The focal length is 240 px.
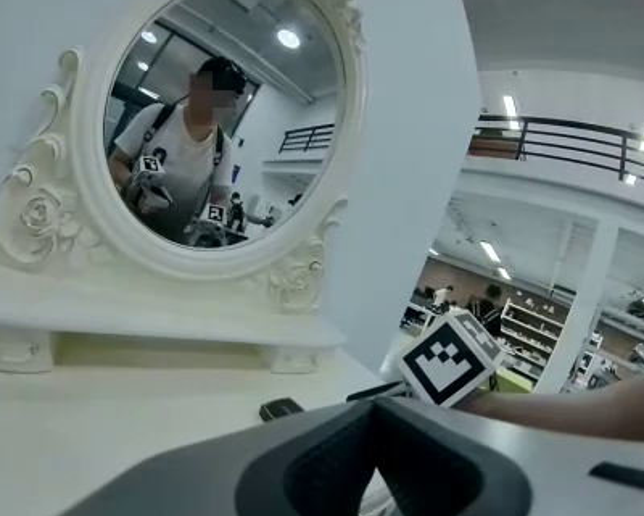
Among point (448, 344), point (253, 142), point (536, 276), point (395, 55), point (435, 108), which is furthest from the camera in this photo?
point (536, 276)

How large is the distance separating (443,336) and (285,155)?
1.653ft

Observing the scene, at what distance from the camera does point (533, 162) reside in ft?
6.737

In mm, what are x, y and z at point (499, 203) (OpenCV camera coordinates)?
(2309, -772, 2663)

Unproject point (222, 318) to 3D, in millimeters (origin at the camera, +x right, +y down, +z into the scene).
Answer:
(-190, 111, 452)

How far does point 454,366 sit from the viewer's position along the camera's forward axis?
16.4 centimetres

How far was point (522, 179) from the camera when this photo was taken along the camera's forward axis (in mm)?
2162

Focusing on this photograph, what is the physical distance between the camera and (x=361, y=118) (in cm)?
55.8

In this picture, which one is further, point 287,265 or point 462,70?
point 462,70

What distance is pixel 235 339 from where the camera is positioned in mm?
407

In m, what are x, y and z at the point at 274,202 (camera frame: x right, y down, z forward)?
(-0.107, -0.124, 0.550)

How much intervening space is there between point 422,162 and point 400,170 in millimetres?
140

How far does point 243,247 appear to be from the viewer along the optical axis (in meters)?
0.510

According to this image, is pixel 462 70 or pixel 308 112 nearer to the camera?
pixel 308 112

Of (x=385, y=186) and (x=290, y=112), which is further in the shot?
(x=385, y=186)

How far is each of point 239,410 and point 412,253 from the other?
2.620 feet

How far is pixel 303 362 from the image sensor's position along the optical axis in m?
0.510

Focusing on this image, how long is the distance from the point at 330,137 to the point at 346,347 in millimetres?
647

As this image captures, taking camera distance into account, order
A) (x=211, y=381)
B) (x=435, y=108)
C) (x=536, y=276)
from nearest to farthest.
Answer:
(x=211, y=381) → (x=435, y=108) → (x=536, y=276)

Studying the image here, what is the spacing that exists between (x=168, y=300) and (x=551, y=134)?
3.915m

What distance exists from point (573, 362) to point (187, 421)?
283.3 cm

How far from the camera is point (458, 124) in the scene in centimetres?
87.0

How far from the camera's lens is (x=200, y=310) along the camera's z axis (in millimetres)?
446
